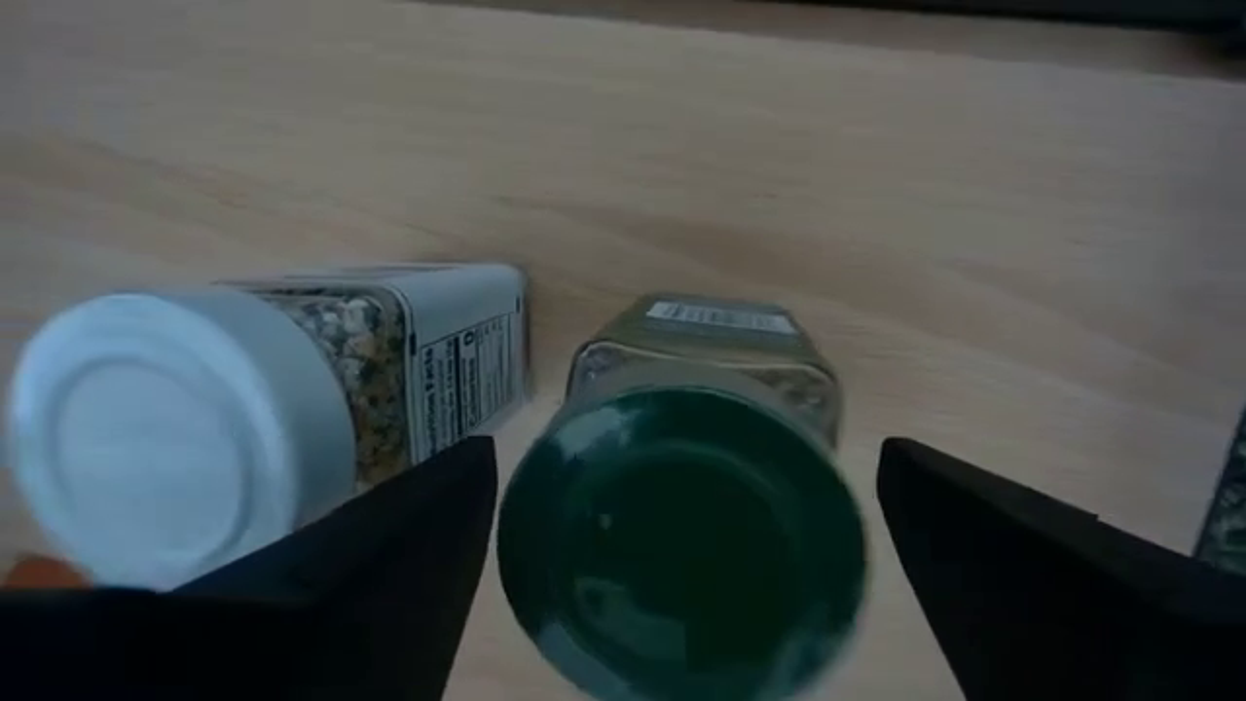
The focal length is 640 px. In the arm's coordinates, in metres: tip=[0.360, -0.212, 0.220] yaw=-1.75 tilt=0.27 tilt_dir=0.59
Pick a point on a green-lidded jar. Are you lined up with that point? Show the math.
Green-lidded jar: at (682, 536)
Where the gripper would land: (689, 460)
Offset right in the image ≈ 0.003 m
Offset up in the image ≈ 0.002 m
Image right, in the arm's axes = (cos(yaw), sin(yaw)) = (cos(-1.75), sin(-1.75)) = (-0.178, -0.984)
Image up, in the arm's axes = (-sin(yaw), cos(yaw)) = (0.984, -0.178)
Move = offset right * image right + offset up * image up = 0.003 * (-0.178, -0.984) + 0.002 * (0.984, -0.178) = (0.001, -0.003) m
Goal = tip + move = (0.360, -0.212) + (0.001, -0.003) = (0.361, -0.215) m
Length of the move = sqrt(0.001^2 + (-0.003)^2) = 0.003 m
Lined up (within 0.02 m)? 0.003 < 0.02, so yes
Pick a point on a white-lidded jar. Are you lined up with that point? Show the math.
White-lidded jar: at (222, 402)
Where the gripper would land: (689, 460)
Offset right in the image ≈ -0.062 m
Offset up in the image ≈ 0.015 m
Image right, in the arm's axes = (cos(yaw), sin(yaw)) = (cos(-1.75), sin(-1.75)) = (-0.178, -0.984)
Image up, in the arm's axes = (-sin(yaw), cos(yaw)) = (0.984, -0.178)
Move = offset right * image right + offset up * image up = -0.062 * (-0.178, -0.984) + 0.015 * (0.984, -0.178) = (0.026, 0.058) m
Goal = tip + move = (0.360, -0.212) + (0.026, 0.058) = (0.386, -0.154) m
Length of the move = sqrt(0.026^2 + 0.058^2) = 0.064 m
Lined up (within 0.02 m)? 0.064 >= 0.02, so no
